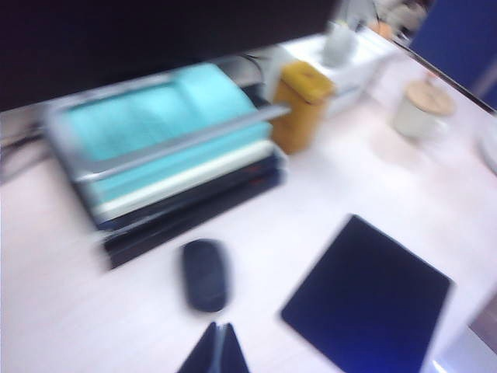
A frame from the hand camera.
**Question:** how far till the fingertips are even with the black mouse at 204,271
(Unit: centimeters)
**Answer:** about 25.8 centimeters

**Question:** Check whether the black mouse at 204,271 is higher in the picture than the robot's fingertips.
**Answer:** yes

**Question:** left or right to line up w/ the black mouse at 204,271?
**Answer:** left

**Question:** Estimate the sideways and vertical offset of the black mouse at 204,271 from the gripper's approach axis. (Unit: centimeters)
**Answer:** left: 5.4 centimeters, down: 21.6 centimeters

